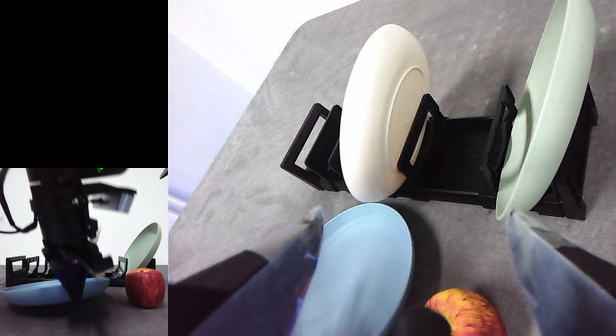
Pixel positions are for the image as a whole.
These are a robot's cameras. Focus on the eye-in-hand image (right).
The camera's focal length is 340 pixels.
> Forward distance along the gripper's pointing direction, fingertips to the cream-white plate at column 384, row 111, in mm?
193 mm
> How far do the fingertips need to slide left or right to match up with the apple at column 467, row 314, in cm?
4.0 cm to the right
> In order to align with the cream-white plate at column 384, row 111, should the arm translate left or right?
left
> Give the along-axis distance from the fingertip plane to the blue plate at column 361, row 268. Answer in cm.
22.8 cm
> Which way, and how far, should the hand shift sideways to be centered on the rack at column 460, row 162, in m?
0.055 m to the right
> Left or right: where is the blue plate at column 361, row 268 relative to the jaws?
left
